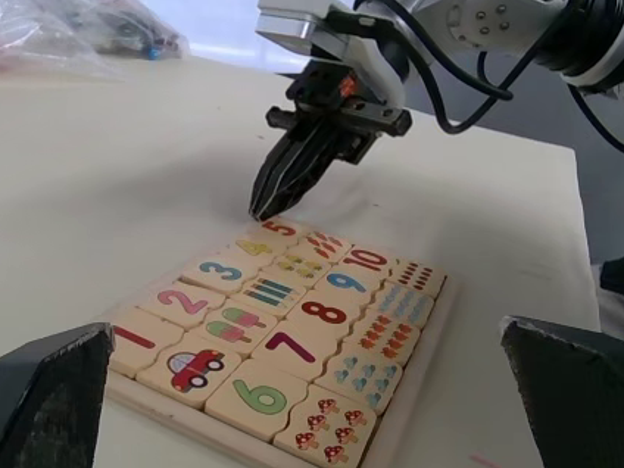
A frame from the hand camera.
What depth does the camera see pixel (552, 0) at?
Its depth is about 14.5 inches.
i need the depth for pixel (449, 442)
It's 8.3 inches away.
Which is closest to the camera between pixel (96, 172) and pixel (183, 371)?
Pixel (183, 371) is closer to the camera.
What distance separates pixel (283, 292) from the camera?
11.0 inches or so.
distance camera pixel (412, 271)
Maybe 13.2 inches.
